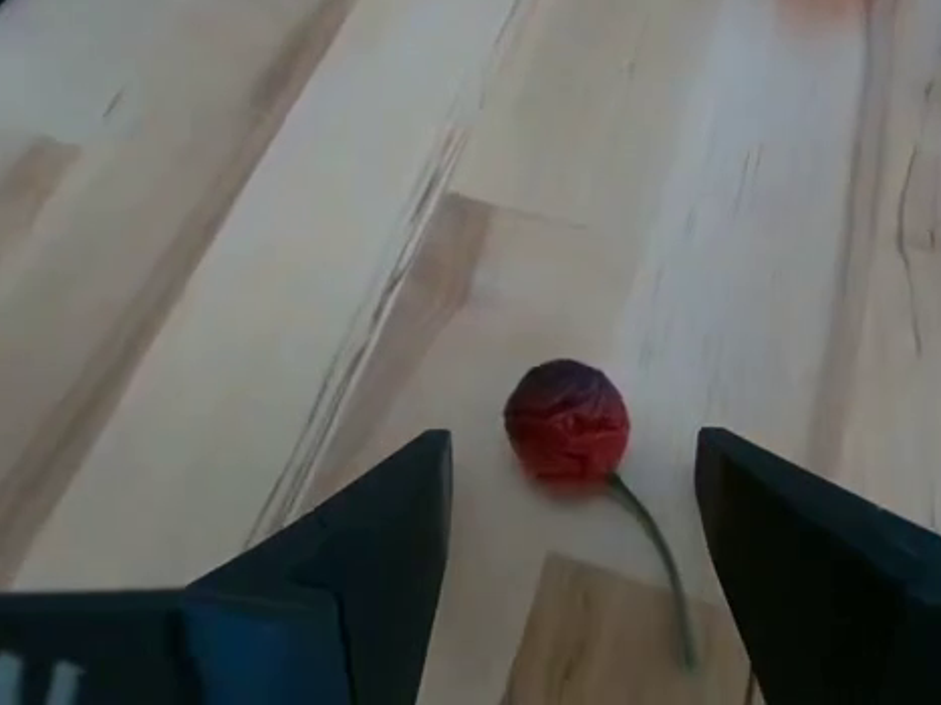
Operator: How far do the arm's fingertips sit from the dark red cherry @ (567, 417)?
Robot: 10 millimeters
